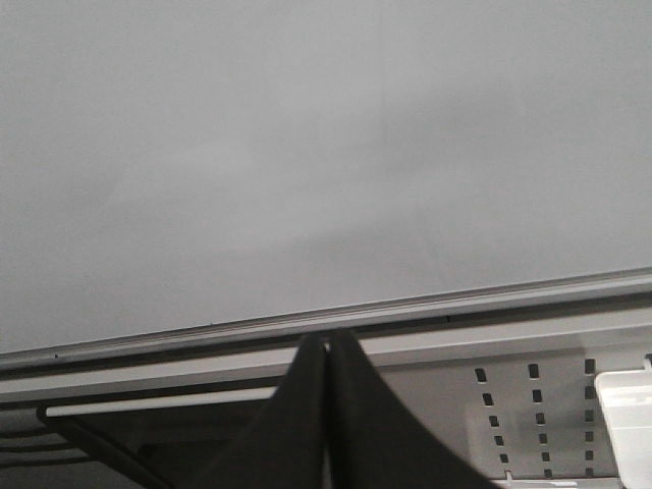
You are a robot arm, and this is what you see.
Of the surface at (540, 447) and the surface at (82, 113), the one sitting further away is the surface at (540, 447).
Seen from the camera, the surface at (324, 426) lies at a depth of 0.08m.
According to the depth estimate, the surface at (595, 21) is 0.21m from the camera.
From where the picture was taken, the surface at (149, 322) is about 0.38m away.
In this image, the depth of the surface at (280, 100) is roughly 0.24m.
